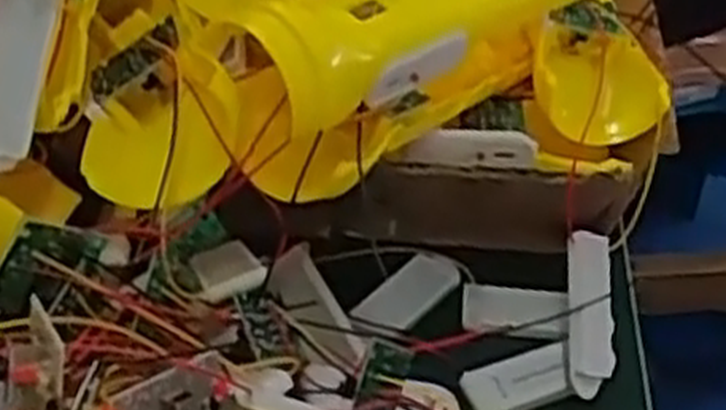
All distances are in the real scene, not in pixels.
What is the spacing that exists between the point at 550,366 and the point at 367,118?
0.385 ft

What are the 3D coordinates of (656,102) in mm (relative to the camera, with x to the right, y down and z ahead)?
(112, -39, 422)

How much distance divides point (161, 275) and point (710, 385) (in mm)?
1094

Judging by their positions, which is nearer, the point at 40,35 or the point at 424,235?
the point at 40,35

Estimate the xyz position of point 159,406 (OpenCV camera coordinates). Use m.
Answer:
(-0.052, 0.052, 0.294)

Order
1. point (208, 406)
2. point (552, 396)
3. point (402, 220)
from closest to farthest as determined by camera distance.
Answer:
point (208, 406), point (552, 396), point (402, 220)

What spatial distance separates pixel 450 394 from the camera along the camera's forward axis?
0.40m

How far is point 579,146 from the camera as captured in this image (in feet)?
1.38

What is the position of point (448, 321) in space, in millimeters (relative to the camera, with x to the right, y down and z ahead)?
(33, 45, 434)

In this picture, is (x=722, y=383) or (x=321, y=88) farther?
(x=722, y=383)

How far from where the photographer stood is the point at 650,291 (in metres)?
1.20

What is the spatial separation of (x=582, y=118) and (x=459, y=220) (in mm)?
66

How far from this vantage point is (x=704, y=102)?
3.640ft

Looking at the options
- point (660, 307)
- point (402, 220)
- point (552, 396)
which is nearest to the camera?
point (552, 396)

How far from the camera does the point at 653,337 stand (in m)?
1.27

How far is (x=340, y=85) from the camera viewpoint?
34.9 cm

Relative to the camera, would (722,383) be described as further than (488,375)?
Yes

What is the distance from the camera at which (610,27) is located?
0.44 metres

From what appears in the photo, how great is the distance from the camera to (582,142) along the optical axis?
0.42 meters

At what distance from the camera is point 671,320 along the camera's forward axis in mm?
1243

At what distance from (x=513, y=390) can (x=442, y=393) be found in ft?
0.09

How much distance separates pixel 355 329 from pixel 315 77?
4.08 inches

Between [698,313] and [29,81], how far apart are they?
1.01 metres
